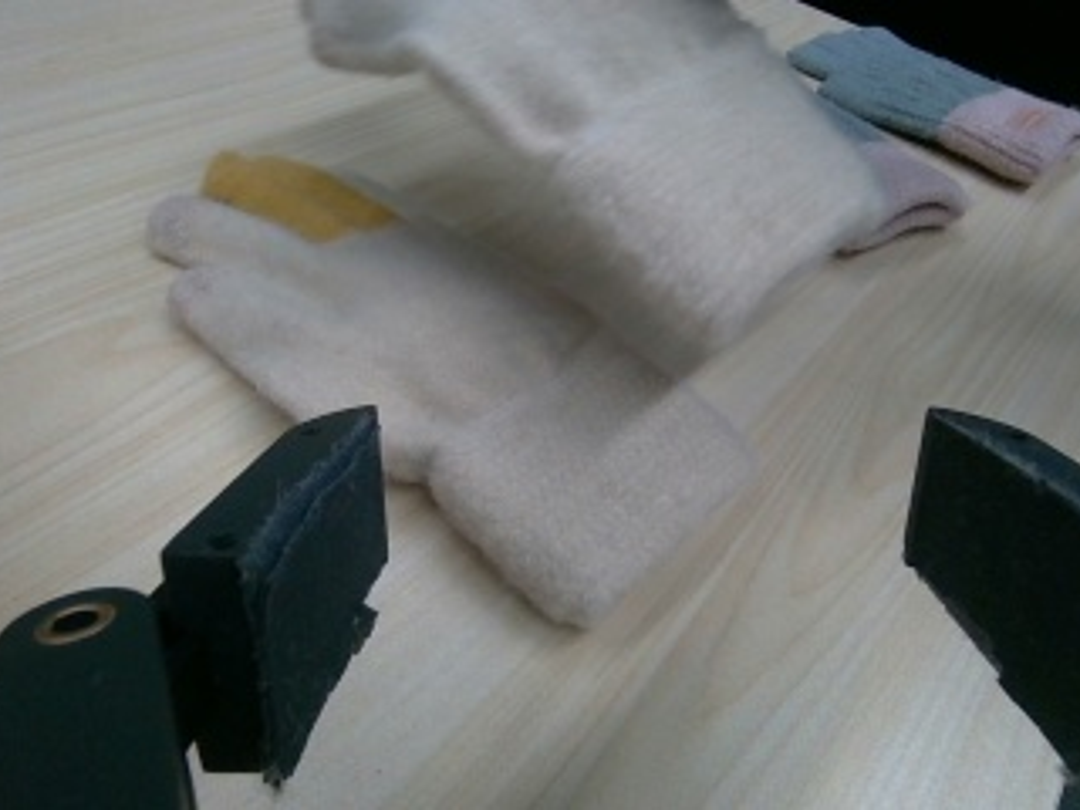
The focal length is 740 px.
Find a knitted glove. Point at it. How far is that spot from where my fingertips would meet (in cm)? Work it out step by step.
Where the fingertips would meet: at (646, 454), depth: about 11.4 cm
Knitted glove: at (902, 89), depth: about 37.8 cm
Forward = object depth - fingertip depth = 37.8 - 11.4 = 26.4 cm
Right of the fingertips: about 15.6 cm
Down from the fingertips: about -17.2 cm
Total distance = sqrt(forward^2 + right^2 + down^2) = sqrt(26.4^2 + 15.6^2 + (-17.2)^2) = 35.2 cm
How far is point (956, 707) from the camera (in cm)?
16.7
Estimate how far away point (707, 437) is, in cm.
19.2
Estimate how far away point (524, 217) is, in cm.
27.3
